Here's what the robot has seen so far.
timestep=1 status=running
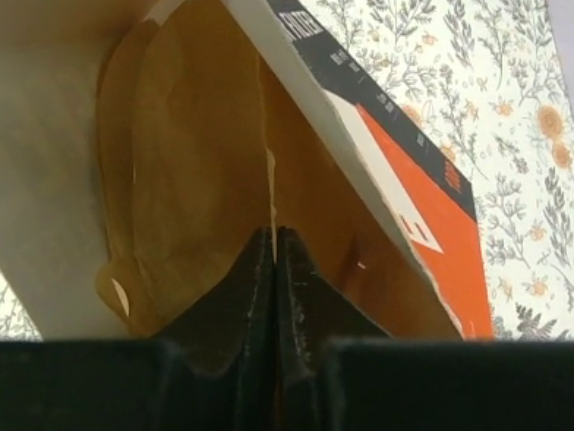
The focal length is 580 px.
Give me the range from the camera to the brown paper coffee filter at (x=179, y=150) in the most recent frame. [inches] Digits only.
5.6

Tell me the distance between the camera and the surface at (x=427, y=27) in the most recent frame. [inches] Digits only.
23.9

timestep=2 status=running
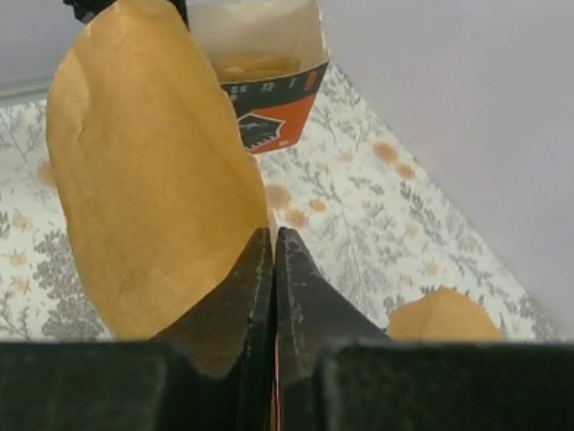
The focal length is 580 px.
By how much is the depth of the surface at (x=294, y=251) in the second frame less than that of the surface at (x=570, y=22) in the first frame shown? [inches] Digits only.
21.1

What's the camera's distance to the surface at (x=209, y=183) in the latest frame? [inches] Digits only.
5.6

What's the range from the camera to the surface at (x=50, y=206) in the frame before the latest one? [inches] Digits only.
5.5

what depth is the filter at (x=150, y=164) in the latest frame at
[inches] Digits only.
5.6

